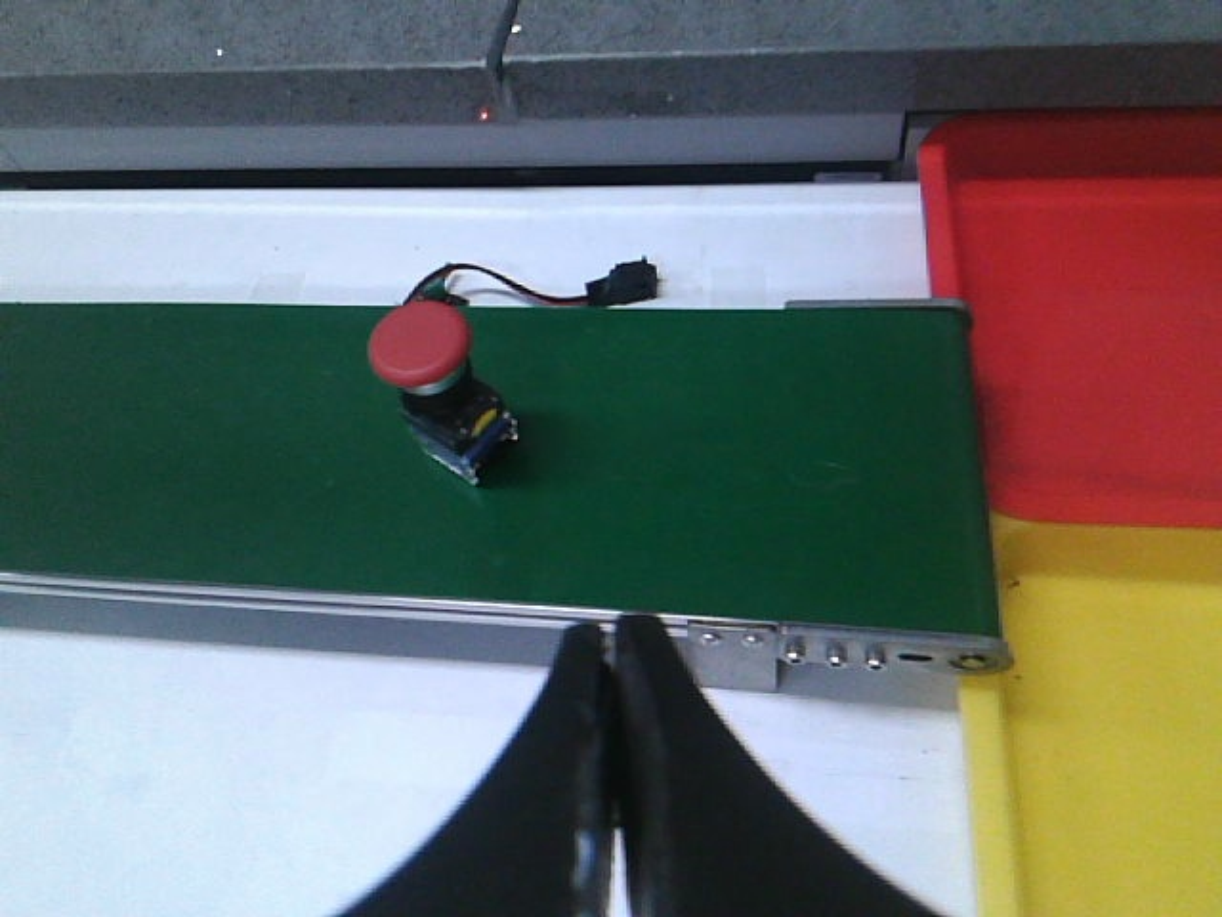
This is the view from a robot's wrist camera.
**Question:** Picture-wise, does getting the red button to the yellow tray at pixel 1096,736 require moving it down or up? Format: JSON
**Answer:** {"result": "down"}

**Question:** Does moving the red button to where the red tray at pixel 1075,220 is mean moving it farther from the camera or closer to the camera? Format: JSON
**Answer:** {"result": "farther"}

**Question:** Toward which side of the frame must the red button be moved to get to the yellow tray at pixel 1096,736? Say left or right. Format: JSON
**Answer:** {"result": "right"}

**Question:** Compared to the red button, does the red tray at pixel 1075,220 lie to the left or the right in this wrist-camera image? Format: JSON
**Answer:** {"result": "right"}

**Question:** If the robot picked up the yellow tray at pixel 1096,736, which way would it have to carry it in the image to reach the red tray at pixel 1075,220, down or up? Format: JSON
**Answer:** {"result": "up"}

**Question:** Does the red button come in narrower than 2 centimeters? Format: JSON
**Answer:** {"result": false}

